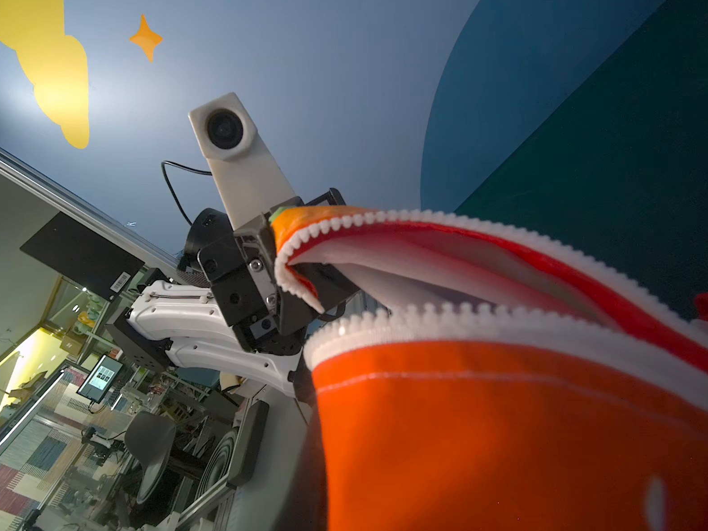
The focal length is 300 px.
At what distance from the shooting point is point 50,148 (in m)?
0.569

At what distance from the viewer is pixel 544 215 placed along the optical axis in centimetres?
43.7

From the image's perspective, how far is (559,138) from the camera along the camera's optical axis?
0.491 metres

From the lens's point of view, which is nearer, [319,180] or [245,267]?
[245,267]

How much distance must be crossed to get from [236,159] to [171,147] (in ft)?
1.763

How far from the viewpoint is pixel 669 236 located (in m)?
0.311

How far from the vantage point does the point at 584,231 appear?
380 mm

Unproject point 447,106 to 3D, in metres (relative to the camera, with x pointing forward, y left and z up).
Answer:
(0.555, -0.168, 0.274)

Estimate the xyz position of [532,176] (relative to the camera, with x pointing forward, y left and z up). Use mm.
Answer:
(496, -278, 134)

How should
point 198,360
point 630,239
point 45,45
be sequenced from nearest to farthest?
point 630,239
point 198,360
point 45,45

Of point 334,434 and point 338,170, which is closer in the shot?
point 334,434

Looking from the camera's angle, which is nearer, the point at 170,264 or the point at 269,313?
the point at 269,313

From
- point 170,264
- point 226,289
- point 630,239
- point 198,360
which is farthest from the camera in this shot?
point 170,264

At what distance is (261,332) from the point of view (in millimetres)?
184

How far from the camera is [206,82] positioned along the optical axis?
1.706 feet

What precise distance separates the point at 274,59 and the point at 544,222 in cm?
49.8

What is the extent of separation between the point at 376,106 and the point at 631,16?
1.340 feet

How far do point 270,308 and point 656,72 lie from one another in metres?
0.558

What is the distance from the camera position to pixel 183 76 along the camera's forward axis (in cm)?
51.4

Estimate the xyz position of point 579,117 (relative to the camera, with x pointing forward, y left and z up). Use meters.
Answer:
(0.482, -0.342, 0.213)

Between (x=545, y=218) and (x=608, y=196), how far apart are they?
7.0cm

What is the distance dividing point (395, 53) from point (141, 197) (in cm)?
59.9

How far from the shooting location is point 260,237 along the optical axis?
15.5 cm
